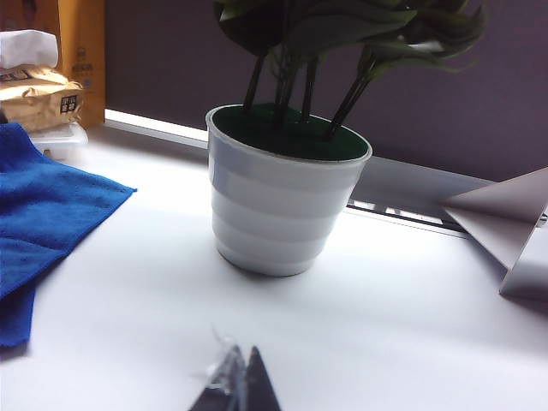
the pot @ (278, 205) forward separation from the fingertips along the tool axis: 22.9 cm
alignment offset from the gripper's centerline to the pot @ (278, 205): right 0.5 cm, down 8.2 cm
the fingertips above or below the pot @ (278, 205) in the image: below
